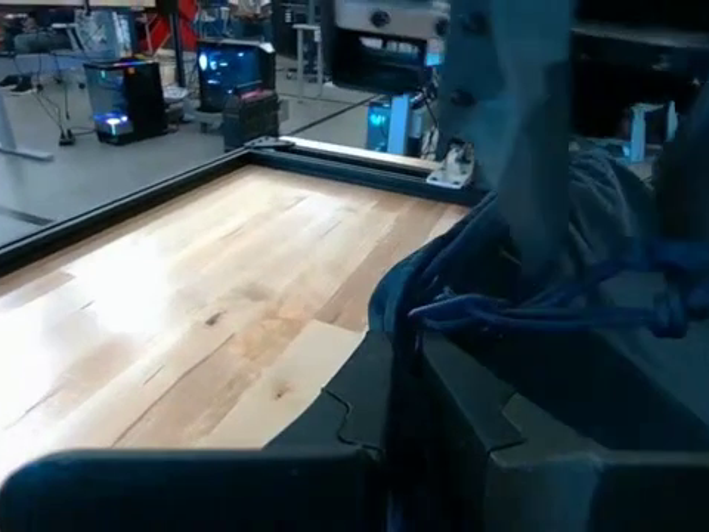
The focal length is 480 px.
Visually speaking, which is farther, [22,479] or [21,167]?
[21,167]

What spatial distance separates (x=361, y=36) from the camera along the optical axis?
16.0 centimetres

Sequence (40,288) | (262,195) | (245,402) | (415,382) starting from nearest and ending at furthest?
(415,382) < (245,402) < (40,288) < (262,195)

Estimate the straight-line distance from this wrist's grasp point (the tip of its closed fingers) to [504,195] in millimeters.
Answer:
50

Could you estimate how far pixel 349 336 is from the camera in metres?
0.394

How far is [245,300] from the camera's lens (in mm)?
431

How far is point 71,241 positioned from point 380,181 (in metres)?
0.413

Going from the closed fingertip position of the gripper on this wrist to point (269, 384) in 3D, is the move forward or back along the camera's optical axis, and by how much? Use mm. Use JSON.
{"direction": "forward", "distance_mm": 228}

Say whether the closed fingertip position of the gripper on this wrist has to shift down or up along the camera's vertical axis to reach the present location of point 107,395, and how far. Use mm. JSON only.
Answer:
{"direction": "down", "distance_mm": 67}

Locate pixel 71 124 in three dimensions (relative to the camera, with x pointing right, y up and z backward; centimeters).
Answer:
(-235.4, 117.3, -398.2)

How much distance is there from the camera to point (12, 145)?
135.93 inches

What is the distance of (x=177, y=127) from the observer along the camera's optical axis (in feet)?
14.112

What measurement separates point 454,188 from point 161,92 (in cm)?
398.8

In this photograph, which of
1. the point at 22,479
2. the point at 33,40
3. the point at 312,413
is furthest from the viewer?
the point at 33,40

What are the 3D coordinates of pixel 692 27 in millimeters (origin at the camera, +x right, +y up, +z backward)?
(93, 66, -130)

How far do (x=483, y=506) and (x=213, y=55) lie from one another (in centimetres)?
473.0

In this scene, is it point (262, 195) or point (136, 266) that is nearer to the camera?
point (136, 266)

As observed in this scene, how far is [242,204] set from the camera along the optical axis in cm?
63.4

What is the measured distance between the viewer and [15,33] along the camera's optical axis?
153.66 inches

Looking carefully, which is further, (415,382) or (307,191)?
(307,191)

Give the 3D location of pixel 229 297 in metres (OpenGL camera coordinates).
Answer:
(-0.113, -0.029, -0.434)

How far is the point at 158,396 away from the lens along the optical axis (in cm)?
32.1

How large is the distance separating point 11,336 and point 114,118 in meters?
3.939

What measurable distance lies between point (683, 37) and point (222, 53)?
4607 mm

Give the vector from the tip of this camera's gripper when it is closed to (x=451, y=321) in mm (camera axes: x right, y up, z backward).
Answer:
(13, 7, -8)

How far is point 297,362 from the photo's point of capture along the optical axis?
360 mm

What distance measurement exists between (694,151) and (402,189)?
0.598 metres
